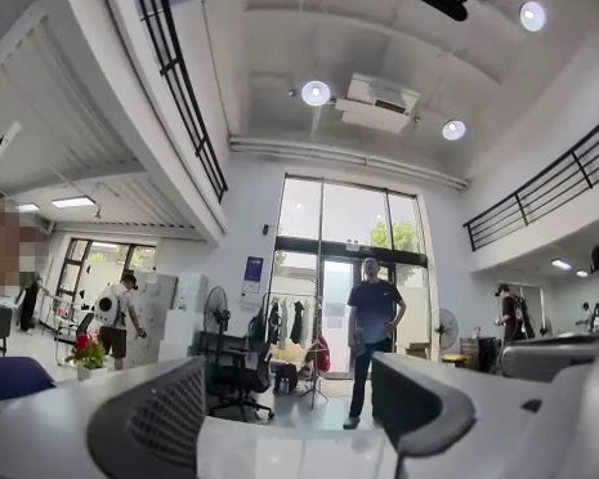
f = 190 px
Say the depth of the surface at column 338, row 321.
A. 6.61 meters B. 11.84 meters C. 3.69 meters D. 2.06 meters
C
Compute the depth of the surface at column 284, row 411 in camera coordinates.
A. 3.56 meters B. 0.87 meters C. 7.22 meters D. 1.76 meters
D
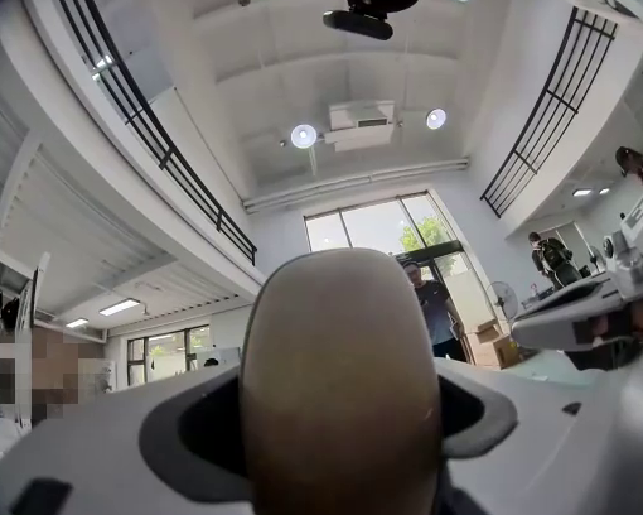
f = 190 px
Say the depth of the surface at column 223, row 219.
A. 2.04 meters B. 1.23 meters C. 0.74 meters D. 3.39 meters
D
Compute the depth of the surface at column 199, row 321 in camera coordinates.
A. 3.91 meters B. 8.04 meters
A
